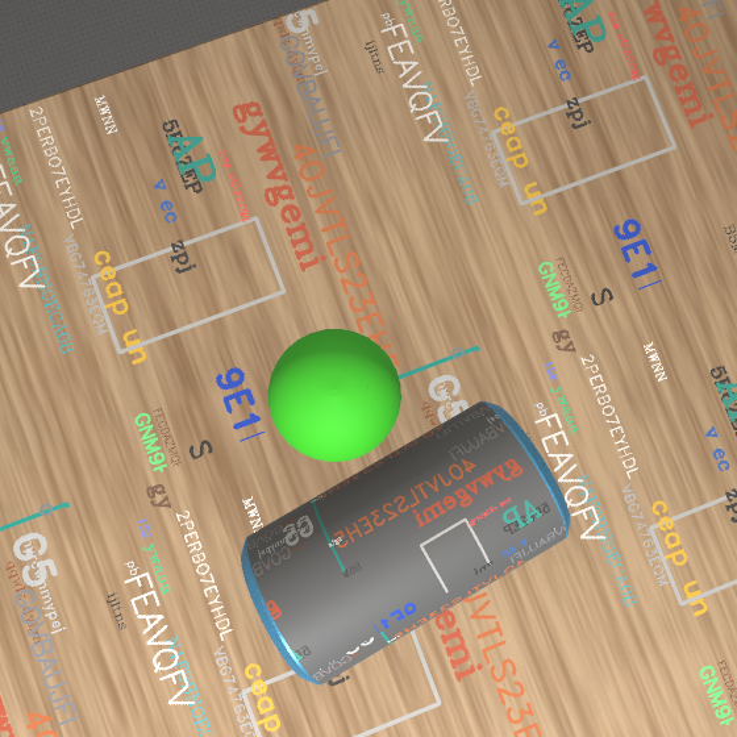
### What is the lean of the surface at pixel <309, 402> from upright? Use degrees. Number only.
68

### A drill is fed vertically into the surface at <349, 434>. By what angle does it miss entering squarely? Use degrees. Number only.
39

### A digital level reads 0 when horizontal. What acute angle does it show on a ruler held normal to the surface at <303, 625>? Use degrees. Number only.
86

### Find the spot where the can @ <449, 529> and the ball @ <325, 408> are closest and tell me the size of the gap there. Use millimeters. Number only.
5

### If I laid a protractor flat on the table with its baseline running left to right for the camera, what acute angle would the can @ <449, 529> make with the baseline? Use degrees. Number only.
30

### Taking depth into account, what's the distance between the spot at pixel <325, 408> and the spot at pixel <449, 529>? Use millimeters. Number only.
65

